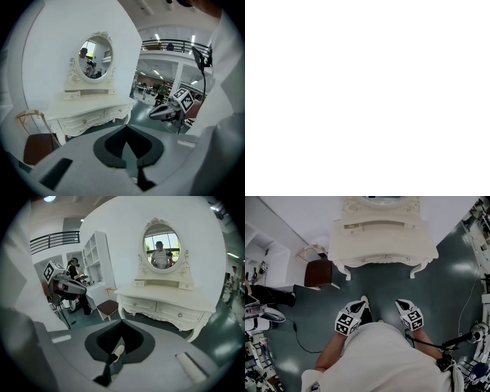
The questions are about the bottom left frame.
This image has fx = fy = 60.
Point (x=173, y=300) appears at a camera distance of 36.3 cm.
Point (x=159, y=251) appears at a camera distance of 56.7 cm.
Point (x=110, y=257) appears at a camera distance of 115.9 cm.
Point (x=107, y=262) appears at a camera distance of 114.6 cm.
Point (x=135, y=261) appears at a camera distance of 84.8 cm.
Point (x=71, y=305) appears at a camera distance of 109.0 cm.
